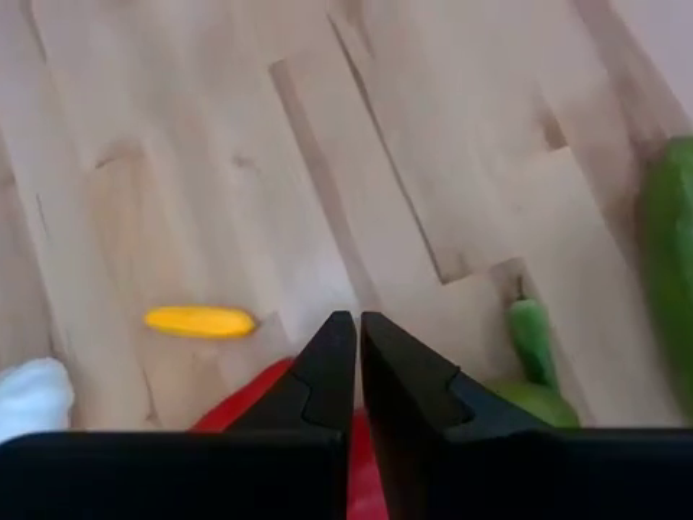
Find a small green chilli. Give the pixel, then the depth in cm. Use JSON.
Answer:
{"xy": [529, 343], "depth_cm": 23.2}

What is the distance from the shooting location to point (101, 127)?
281 millimetres

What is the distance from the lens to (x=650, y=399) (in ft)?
0.765

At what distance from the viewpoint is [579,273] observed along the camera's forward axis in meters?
0.241

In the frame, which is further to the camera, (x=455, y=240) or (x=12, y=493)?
(x=455, y=240)

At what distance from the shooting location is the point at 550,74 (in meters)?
0.251

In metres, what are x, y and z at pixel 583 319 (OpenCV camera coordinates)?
(0.118, 0.030, 0.240)

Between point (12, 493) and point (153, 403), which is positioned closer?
point (12, 493)

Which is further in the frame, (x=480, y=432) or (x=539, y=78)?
(x=539, y=78)

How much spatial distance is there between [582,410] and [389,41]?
0.220m

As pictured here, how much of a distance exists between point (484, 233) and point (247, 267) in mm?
130

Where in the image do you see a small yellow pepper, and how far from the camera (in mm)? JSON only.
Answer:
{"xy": [198, 321], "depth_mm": 249}

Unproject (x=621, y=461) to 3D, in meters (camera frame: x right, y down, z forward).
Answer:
(0.021, 0.015, 0.036)

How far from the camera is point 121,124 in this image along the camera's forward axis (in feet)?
0.917

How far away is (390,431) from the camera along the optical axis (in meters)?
0.086

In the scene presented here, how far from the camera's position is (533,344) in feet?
0.758

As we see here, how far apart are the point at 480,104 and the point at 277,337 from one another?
0.167 meters

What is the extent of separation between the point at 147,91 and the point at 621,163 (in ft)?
0.884

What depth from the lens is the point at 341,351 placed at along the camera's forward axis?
0.084m

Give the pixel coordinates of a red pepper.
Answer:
(237,405)
